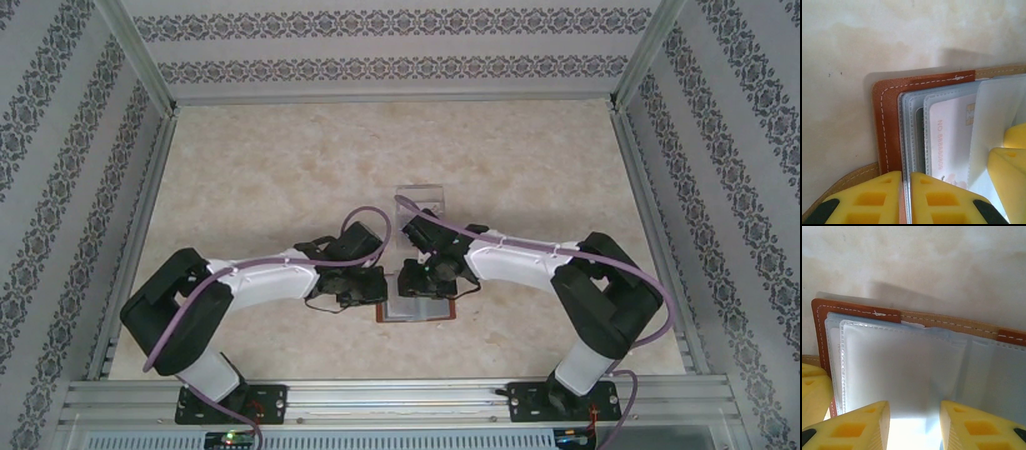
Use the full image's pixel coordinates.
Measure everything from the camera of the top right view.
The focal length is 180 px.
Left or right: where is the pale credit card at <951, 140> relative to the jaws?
Right
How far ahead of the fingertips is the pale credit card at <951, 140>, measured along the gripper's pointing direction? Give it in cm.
1.0 cm
